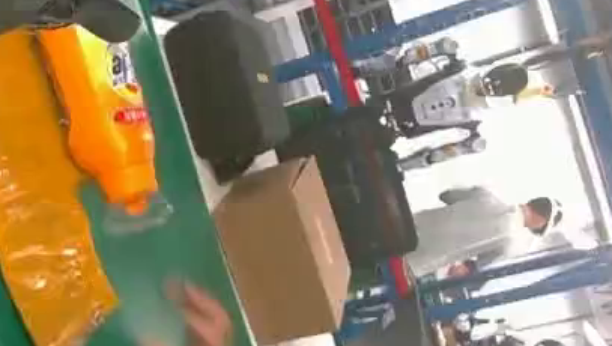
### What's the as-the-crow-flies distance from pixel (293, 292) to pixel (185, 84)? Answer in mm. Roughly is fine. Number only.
320

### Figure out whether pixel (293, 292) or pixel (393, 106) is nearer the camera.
pixel (293, 292)

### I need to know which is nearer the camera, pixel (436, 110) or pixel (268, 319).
pixel (268, 319)

